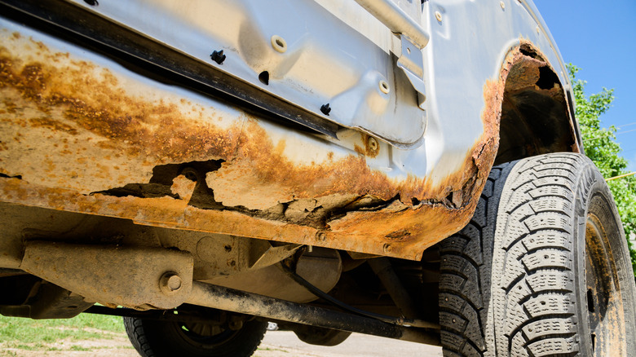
| the undercarriage component at pixel <304, 314> vs the spot at pixel <220, 146> farther | the undercarriage component at pixel <304, 314> |
| depth to the spot at pixel <320, 20> | 0.688 m |
| camera proximity the spot at pixel <507, 225> vs the spot at pixel <230, 181> | the spot at pixel <230, 181> |
| the black rubber hose z-depth | 1.064 m |
| the black rubber hose at pixel <354, 309> → the undercarriage component at pixel <304, 314> length | 0.133 m |
